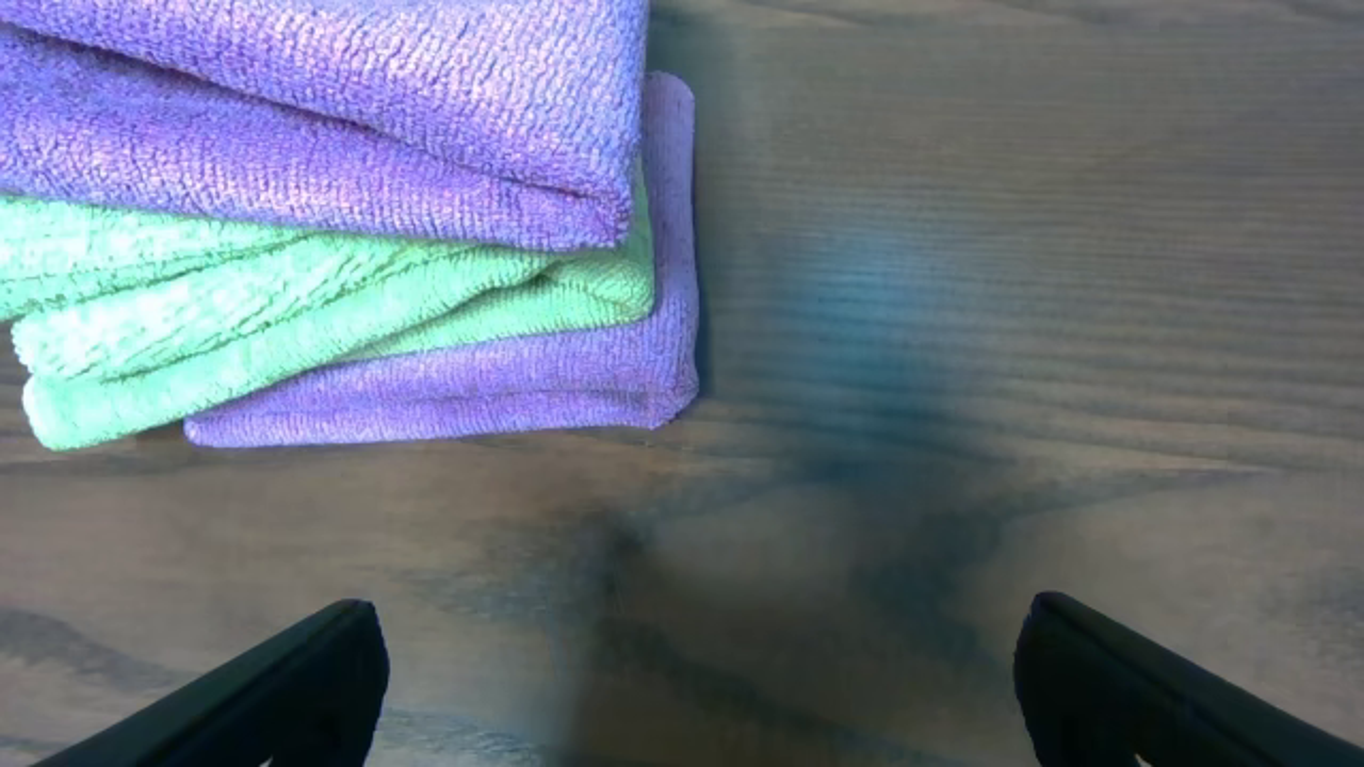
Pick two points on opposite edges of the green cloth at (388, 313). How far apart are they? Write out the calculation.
Physical span ≈ 14.5 cm
Endpoints: (16, 324), (649, 307)
Apparent span = √((649 - 16)² + (324 - 307)²) = 633 px
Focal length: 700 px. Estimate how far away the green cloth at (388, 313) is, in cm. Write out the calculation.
Distance from the camera = focal length × physical span / apparent span = 700 × 14.5 / 633 = 16.0 cm
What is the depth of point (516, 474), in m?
0.19
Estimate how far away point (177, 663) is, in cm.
17.5
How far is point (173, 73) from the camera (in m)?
0.13
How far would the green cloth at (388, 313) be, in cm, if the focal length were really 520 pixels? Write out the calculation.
Distance from the camera = focal length × physical span / apparent span = 520 × 14.5 / 633 = 11.9 cm
